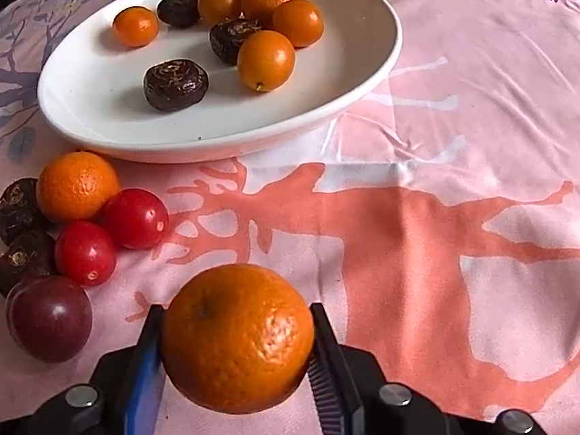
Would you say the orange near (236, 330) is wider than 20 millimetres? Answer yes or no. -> Yes.
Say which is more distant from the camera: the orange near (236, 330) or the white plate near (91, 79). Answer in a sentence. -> From the camera's viewpoint, the farther of the orange near (236, 330) and the white plate near (91, 79) is the white plate.
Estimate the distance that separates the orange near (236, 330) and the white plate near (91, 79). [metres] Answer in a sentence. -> The real-world distance between the orange near (236, 330) and the white plate near (91, 79) is approximately 0.268 metres.
